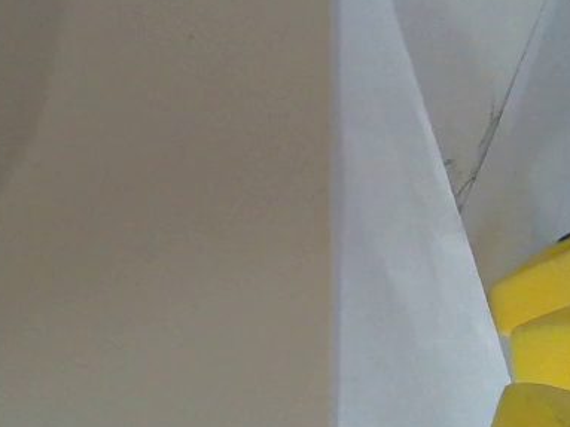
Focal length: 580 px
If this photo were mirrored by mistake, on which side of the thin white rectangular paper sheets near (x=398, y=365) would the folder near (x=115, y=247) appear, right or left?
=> right
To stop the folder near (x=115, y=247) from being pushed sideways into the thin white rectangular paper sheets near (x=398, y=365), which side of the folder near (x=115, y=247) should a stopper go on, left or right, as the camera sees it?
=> right
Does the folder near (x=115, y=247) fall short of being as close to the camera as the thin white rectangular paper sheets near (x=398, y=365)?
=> no
